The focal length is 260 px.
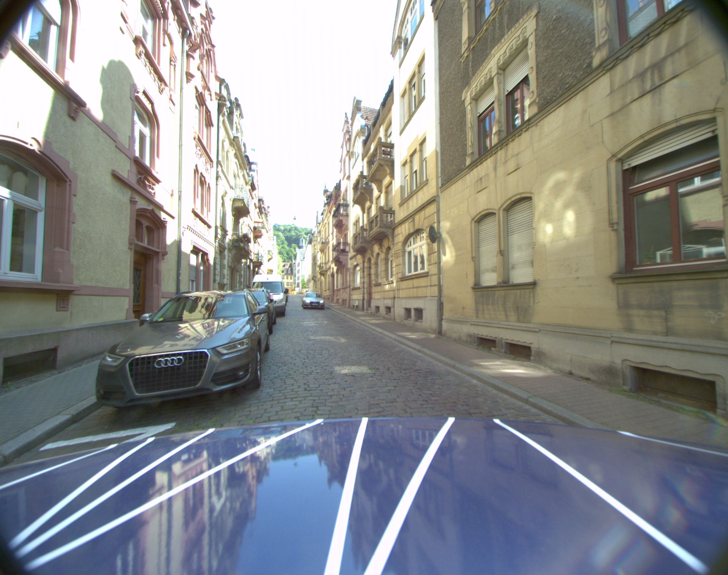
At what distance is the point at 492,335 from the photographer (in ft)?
20.6

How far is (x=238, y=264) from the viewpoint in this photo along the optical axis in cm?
1997

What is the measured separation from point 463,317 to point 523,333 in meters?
2.08

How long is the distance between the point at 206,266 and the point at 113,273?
744 centimetres

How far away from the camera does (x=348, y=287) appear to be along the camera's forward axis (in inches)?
868

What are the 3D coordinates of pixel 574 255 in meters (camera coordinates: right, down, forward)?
(3.69, -0.61, 4.50)

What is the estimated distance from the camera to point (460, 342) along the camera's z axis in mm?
7491

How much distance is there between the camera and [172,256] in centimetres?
931

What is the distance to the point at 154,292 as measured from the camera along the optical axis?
8.18m

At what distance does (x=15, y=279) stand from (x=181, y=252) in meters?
5.77

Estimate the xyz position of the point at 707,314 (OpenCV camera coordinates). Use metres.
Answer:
(4.09, 0.28, 3.06)

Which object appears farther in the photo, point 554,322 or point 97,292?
point 97,292

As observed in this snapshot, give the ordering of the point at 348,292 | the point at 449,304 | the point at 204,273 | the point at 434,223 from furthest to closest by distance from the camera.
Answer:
the point at 348,292, the point at 204,273, the point at 434,223, the point at 449,304

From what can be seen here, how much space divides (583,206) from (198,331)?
6.63m

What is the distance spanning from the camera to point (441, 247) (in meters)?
8.74

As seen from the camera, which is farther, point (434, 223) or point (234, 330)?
point (434, 223)

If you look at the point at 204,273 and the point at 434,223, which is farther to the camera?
the point at 204,273

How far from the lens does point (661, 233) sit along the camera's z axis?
527 cm

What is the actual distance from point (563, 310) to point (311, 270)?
189 ft

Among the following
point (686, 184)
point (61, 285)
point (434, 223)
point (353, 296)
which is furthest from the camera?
point (353, 296)

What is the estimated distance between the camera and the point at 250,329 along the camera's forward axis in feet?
14.7

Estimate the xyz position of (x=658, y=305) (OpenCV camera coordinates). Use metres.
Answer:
(3.96, 0.20, 3.45)

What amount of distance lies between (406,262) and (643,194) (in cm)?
814
